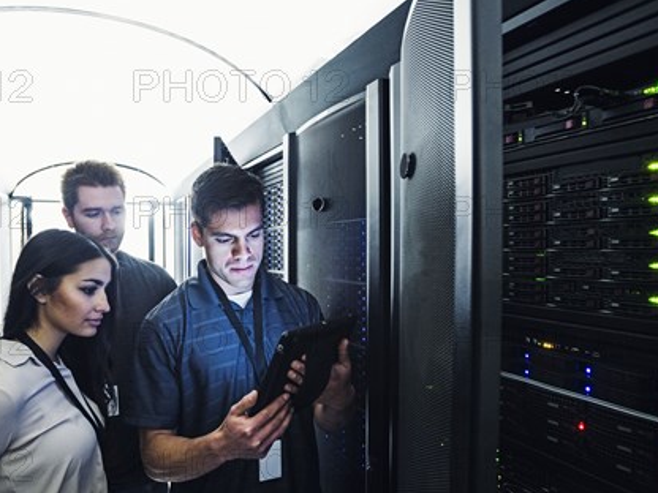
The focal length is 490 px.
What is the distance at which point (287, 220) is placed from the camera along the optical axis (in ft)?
4.09

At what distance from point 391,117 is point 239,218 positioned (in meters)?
0.40

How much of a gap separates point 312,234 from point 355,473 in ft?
1.79

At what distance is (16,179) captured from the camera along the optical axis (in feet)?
3.89

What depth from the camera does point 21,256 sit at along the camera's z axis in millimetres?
904

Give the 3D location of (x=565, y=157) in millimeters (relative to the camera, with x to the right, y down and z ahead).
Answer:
(352, -134, 767)

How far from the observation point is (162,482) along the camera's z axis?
1.09 metres

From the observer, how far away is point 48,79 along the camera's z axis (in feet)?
4.16

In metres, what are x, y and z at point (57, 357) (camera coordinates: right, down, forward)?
(-0.53, 0.22, 0.90)

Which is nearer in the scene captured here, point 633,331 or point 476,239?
point 476,239

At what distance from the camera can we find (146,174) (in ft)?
4.25

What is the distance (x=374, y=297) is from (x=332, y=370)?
0.67ft

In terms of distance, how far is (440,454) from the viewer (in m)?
0.54

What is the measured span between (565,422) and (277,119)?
984 mm

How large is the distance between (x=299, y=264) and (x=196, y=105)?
57 centimetres

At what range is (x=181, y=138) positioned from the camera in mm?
1420

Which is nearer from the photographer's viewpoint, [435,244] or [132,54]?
[435,244]

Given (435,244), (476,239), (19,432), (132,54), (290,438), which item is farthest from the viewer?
(132,54)

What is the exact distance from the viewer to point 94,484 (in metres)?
0.93

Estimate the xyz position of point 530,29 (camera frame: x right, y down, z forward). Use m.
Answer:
(0.30, -0.33, 0.77)

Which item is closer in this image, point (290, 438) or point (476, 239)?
point (476, 239)

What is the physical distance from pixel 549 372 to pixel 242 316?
602mm

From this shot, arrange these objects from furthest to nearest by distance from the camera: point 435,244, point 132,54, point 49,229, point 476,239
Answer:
1. point 132,54
2. point 49,229
3. point 435,244
4. point 476,239
